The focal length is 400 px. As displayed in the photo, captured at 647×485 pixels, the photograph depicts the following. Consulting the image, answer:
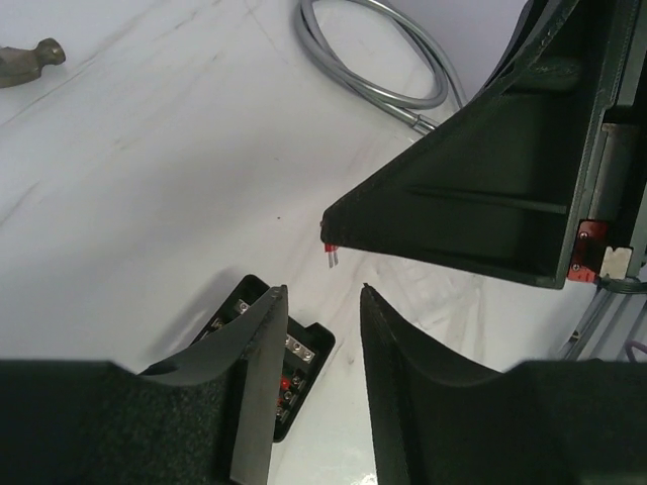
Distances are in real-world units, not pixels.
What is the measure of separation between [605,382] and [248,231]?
12.75 inches

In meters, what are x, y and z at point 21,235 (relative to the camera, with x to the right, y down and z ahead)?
(-0.207, -0.006, 0.268)

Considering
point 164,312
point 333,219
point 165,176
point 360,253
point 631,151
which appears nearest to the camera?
point 631,151

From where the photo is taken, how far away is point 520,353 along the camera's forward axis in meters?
0.414

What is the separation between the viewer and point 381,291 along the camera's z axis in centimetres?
37.4

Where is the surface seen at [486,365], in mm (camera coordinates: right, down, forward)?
(161, 120, 389)

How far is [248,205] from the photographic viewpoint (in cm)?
35.5

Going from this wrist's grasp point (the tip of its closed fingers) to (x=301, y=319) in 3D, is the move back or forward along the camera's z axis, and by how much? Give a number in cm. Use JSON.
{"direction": "forward", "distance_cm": 17.7}

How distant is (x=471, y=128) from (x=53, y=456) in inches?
4.81

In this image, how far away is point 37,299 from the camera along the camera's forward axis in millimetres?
256

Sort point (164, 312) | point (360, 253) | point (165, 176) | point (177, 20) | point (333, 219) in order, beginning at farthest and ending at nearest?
point (177, 20) > point (360, 253) > point (165, 176) > point (164, 312) > point (333, 219)

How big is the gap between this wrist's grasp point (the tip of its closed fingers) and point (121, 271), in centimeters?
19.5

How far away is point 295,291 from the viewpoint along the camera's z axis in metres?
0.336

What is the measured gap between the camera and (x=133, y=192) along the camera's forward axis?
316mm

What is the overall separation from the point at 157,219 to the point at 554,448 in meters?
0.322

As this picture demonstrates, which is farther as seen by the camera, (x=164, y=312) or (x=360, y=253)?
(x=360, y=253)

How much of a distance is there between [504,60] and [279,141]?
1.028 ft

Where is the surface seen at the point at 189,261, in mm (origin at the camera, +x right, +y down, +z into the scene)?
(-105, 13, 310)

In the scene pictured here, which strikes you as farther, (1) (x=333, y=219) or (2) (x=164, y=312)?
(2) (x=164, y=312)

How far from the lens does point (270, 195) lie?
14.59 inches

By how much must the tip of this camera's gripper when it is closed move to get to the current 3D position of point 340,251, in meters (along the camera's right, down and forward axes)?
(0.022, -0.011, 0.225)

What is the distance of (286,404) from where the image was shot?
0.266m

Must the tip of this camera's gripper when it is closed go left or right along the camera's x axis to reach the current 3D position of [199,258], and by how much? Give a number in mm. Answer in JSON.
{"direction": "left", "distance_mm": 92}

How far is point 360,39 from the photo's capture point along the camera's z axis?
21.82 inches

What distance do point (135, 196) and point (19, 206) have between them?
0.249 ft

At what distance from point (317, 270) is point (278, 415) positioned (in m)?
0.132

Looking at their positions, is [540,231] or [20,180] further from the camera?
[20,180]
